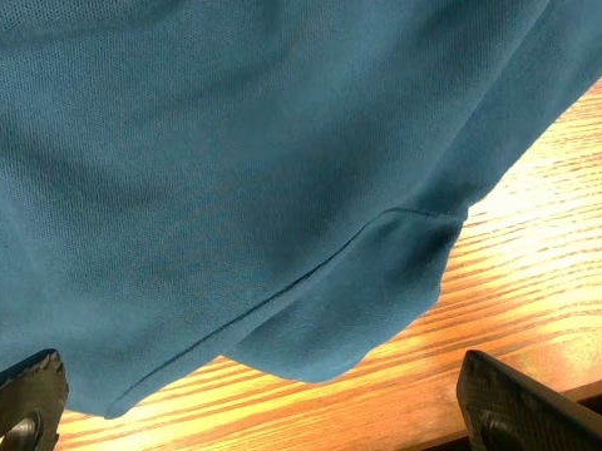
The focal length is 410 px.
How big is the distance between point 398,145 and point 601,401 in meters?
0.315

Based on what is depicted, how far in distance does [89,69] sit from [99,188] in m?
0.049

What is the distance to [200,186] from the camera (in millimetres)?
182

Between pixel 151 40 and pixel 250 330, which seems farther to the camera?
pixel 250 330

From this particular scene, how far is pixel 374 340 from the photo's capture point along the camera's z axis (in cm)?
22.2

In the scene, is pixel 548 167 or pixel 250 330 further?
pixel 548 167

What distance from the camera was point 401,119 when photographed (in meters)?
0.191

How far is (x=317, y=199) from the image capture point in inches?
7.68

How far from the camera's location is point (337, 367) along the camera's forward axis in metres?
0.226

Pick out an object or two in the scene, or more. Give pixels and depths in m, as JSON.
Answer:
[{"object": "cloth", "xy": [178, 164], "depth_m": 0.175}]

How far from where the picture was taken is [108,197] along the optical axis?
6.76 inches

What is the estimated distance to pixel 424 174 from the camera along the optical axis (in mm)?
210

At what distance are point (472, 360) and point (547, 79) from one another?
170mm

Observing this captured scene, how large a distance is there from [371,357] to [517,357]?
0.380 ft

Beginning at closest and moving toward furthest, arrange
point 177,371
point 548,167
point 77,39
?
1. point 77,39
2. point 177,371
3. point 548,167

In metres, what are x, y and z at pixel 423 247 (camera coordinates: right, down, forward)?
(0.064, 0.012, 0.220)

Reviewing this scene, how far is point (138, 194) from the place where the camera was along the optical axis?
175 millimetres

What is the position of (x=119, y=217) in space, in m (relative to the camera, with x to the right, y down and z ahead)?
(-0.081, -0.004, 0.176)
